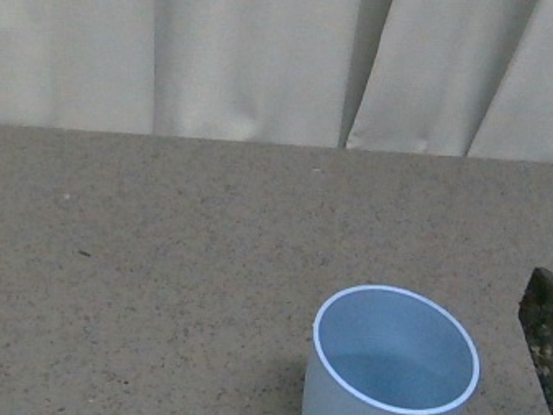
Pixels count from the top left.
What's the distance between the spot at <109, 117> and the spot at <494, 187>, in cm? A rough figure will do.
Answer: Close to 38 cm.
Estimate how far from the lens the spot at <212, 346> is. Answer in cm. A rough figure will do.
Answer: Close to 44 cm.
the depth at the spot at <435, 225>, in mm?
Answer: 596 mm.
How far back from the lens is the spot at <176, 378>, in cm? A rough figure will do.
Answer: Estimated at 42 cm.
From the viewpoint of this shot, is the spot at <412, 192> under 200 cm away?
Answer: yes
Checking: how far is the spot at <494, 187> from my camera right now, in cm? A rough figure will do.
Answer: Roughly 66 cm from the viewpoint.
